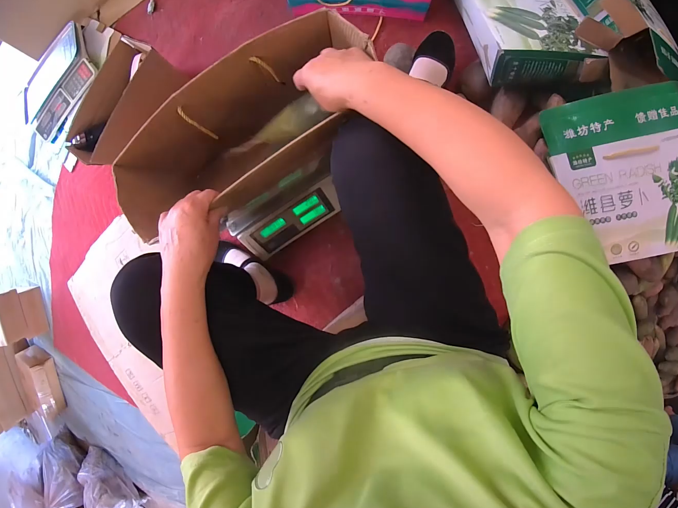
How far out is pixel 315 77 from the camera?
11.51 inches

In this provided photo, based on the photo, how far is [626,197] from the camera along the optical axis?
41.2 centimetres

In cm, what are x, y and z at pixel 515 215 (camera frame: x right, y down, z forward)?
(11.7, -2.7, 18.7)

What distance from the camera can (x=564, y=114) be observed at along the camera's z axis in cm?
44.0

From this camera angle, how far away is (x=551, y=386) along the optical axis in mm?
142

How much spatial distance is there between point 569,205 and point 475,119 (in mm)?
92

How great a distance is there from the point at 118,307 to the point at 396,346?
0.347 meters

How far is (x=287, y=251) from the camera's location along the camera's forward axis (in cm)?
74.2

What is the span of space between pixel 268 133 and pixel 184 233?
228mm

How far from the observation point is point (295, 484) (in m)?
0.203

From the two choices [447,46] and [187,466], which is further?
[447,46]

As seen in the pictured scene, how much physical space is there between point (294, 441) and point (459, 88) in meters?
0.743

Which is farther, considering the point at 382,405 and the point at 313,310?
the point at 313,310

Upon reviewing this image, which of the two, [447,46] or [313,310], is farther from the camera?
[313,310]

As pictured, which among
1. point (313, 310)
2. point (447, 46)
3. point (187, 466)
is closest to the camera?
point (187, 466)

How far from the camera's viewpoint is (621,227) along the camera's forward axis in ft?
1.438

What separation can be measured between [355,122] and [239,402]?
40.8cm

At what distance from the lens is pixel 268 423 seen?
1.331ft

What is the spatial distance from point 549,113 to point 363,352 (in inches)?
21.49

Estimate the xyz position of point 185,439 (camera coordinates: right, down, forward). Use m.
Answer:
(-0.171, 0.192, 0.267)

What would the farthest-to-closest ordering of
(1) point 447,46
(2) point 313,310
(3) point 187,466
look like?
(2) point 313,310 → (1) point 447,46 → (3) point 187,466

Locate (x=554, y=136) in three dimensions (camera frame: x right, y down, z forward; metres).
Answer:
(0.405, -0.236, 0.475)

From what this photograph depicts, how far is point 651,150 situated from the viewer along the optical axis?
340 mm
